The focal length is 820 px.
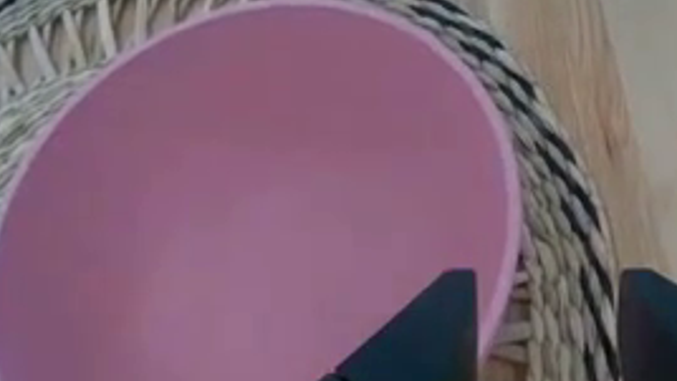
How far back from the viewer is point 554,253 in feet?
0.879

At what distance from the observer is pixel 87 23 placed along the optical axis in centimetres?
38.5

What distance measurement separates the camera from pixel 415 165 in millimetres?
262

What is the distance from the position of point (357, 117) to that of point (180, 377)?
10.1 cm

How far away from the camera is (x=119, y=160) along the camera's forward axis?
0.269m

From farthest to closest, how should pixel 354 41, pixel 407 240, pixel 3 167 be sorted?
pixel 3 167
pixel 407 240
pixel 354 41

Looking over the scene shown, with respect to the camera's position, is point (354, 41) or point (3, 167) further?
point (3, 167)

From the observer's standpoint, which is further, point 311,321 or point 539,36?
point 539,36

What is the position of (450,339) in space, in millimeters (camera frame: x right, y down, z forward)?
(12, 15, 82)

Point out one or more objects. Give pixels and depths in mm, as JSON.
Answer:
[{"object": "pink bowl", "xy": [253, 223], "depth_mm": 295}]

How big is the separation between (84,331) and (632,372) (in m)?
0.204

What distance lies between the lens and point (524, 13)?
315 mm

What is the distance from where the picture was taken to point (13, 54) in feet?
1.273

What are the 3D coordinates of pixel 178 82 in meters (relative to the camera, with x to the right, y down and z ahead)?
(-0.048, -0.034, 0.264)

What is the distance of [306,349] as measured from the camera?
0.278m

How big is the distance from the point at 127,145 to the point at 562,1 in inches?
6.68

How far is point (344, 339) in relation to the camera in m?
0.276

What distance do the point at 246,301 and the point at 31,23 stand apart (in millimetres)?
185
